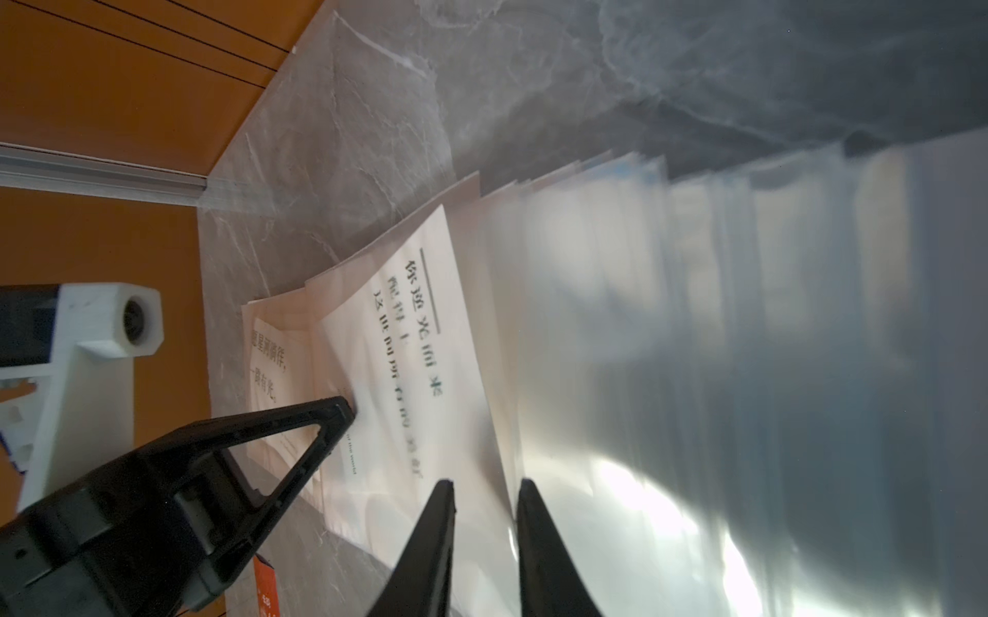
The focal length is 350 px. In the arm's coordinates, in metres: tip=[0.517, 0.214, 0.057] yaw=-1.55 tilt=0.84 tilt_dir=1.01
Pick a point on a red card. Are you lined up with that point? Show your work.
Red card: pixel (262, 568)
Where the gripper would land if lowered vertically: (541, 462)
Error right in the picture ≈ -0.375 m
Error up in the picture ≈ -0.244 m
Picture right, in the arm's axes = (cos(yaw), sin(yaw)) = (cos(-1.55), sin(-1.55)) = (0.021, -1.000)
Picture up, in the arm's axes = (-sin(yaw), cos(yaw)) = (1.000, 0.021)
Move = error right * picture right + error up * picture up = -0.375 * (0.021, -1.000) + (-0.244) * (1.000, 0.021) = (-0.252, 0.370) m
Goal = tip + move = (0.517, 0.214) + (-0.252, 0.370) = (0.265, 0.584) m
Distance to move = sqrt((-0.252)^2 + 0.370^2) = 0.448 m
Lined up (within 0.02 m)? 0.448 >= 0.02, so no
